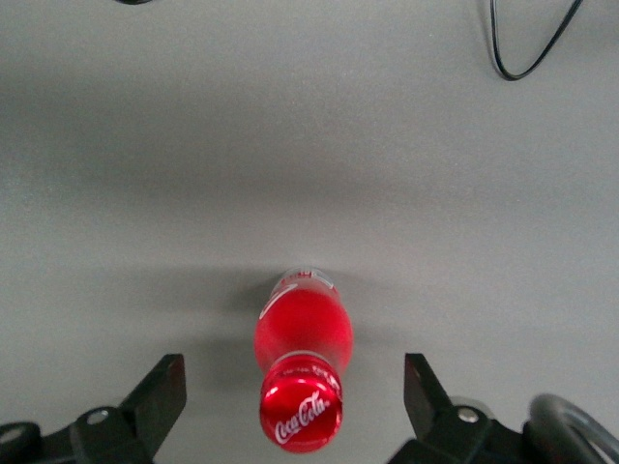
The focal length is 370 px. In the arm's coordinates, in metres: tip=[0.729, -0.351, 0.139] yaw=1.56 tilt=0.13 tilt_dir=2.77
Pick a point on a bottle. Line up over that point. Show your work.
Bottle: pixel (300, 372)
Where the gripper would land: (290, 360)
Error right in the picture ≈ 0.004 m
Error up in the picture ≈ 0.009 m (measured parallel to the ground, though from here the point appears below the landing spot)
Picture right, in the arm's axes = (cos(yaw), sin(yaw)) = (cos(1.56), sin(1.56)) = (0.011, 1.000)
Picture up, in the arm's axes = (-sin(yaw), cos(yaw)) = (-1.000, 0.011)
Move = error right · picture right + error up · picture up = 0.004 · (0.011, 1.000) + 0.009 · (-1.000, 0.011) = (-0.009, 0.004) m
Target = tip + move = (0.729, -0.351) + (-0.009, 0.004) = (0.720, -0.347) m
Length of the move = √((-0.009)² + 0.004²) = 0.010 m
Lined up before moving (within 0.02 m)? 0.010 < 0.02, so yes
